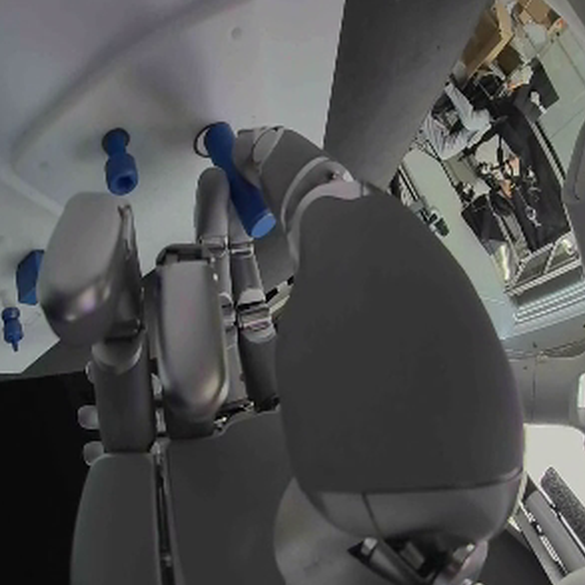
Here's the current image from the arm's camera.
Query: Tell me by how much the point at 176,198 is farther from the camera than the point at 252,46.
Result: Something like 6 cm.
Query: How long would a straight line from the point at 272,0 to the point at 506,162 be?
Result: About 286 cm apart.
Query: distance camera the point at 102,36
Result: About 6 cm.
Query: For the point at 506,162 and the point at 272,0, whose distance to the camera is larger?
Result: The point at 506,162, by depth.
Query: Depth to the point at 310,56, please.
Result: The point at 310,56 sits about 12 cm away.
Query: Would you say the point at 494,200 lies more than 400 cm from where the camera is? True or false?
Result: False
